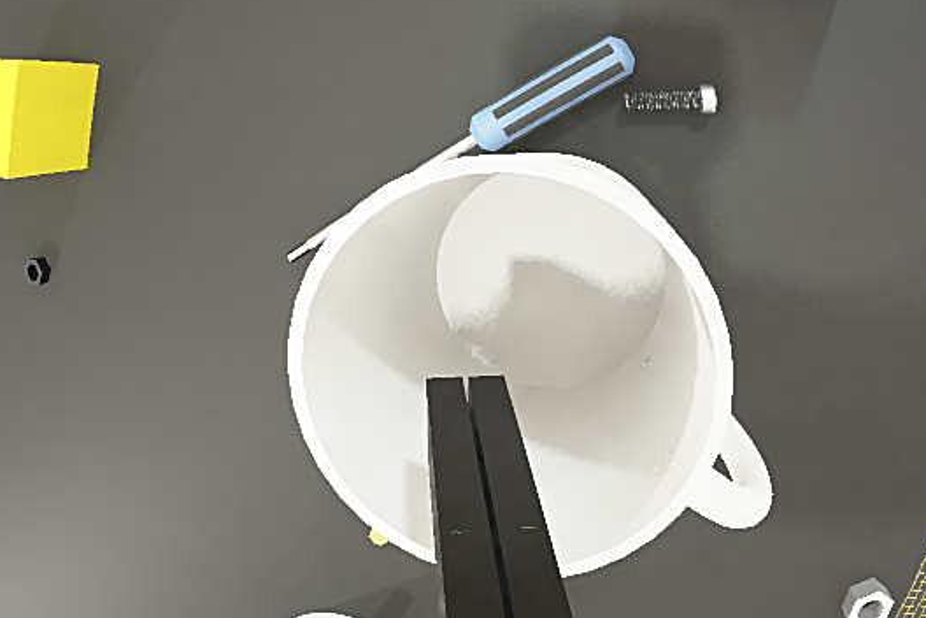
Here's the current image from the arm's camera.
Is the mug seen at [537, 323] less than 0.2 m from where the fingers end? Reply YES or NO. YES
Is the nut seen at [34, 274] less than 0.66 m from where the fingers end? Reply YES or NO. YES
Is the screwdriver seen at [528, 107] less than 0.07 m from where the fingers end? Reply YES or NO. NO
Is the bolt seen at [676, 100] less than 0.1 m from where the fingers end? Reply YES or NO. NO
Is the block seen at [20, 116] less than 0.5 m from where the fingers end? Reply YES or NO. YES
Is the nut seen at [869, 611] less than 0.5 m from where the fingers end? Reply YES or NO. YES
